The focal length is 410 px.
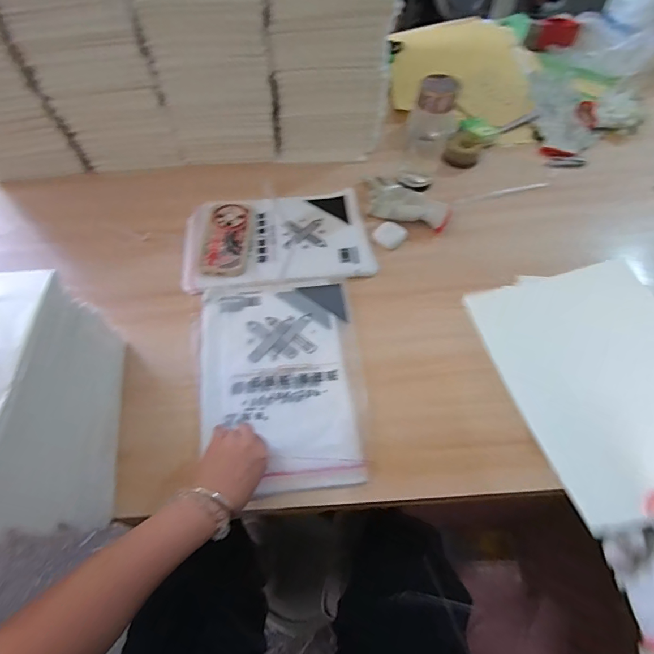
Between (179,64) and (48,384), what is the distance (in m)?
0.57

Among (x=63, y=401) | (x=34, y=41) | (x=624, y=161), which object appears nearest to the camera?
(x=63, y=401)

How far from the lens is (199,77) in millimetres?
679

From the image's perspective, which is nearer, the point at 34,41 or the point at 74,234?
the point at 34,41

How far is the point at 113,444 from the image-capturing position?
49.4 centimetres

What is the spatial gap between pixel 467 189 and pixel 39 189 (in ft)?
2.86

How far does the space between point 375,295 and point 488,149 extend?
45.2 centimetres

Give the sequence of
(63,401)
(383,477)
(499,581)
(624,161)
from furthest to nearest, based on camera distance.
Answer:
1. (499,581)
2. (624,161)
3. (383,477)
4. (63,401)

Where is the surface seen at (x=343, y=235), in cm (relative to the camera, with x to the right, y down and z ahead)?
(2.3, -16.4, 73.2)

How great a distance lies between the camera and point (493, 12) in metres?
1.17

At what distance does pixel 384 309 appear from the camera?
644mm

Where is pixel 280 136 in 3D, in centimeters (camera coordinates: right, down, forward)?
(-9.9, -38.2, 80.7)

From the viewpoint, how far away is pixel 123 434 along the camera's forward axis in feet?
1.72

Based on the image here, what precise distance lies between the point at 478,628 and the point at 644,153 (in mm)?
1123

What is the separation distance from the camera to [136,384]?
0.58 metres

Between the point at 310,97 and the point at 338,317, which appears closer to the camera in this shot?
the point at 338,317

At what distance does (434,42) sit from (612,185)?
0.56 metres

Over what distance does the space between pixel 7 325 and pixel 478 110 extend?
37.63 inches

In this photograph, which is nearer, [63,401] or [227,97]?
[63,401]

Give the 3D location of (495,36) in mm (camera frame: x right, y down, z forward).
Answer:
(400, -712, 1048)

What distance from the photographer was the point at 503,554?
3.659 ft

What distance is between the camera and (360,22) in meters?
0.64

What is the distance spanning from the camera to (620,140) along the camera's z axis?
2.809ft
